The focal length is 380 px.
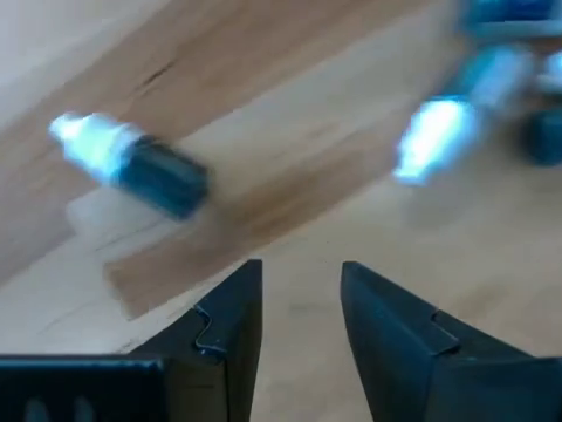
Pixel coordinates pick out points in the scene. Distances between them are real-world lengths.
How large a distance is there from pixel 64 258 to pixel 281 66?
0.10m

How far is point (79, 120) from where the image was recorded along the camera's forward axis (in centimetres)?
12.2

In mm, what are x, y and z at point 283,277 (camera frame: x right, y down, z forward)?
(1, 22, 126)

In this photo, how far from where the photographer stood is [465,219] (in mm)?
129

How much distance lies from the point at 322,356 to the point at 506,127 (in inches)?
3.92

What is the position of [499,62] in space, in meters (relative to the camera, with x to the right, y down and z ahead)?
(0.064, -0.044, 0.112)

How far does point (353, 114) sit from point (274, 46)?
0.03 metres

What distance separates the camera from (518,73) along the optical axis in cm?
11.3

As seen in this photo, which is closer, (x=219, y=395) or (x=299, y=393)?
(x=219, y=395)

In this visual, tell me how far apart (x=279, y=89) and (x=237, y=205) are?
0.04m

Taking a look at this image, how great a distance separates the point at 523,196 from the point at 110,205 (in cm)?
13.9

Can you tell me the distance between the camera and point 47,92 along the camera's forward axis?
0.397 ft

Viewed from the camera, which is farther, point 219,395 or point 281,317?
point 281,317

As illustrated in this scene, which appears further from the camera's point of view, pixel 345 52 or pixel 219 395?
pixel 345 52

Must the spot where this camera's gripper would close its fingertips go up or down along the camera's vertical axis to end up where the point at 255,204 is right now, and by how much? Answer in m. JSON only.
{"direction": "up", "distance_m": 0.022}

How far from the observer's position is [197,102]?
0.407 ft

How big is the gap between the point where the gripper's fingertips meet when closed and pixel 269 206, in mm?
29

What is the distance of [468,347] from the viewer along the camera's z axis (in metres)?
0.06

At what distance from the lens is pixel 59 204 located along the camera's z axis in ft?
0.40

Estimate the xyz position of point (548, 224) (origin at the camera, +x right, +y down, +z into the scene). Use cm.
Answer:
(9.2, 0.5, 13.1)

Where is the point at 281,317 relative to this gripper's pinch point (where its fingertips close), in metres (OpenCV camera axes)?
(-0.008, 0.015, 0.016)

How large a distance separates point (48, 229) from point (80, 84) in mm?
48

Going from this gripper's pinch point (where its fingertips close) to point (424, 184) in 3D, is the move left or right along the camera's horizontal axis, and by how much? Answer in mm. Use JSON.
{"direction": "right", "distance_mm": 40}

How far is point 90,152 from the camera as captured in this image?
0.351 ft

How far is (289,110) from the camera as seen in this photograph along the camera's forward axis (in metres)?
0.13
